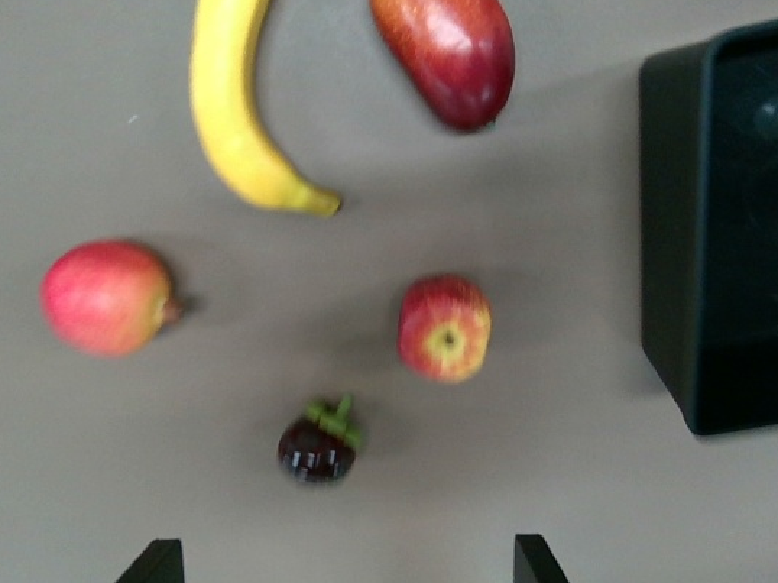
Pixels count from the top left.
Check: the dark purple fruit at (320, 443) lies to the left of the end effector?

yes

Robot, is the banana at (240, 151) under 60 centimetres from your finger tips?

yes

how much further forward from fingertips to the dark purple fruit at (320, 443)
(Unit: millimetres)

262 millimetres

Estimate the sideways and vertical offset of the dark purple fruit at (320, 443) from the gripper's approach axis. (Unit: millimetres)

left by 42 millimetres and down by 42 millimetres

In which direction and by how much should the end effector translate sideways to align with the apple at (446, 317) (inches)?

right by 1.9 inches

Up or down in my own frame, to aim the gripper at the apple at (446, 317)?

up

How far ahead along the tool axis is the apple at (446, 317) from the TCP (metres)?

0.209 metres

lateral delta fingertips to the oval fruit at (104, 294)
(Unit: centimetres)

left by 17.0 centimetres

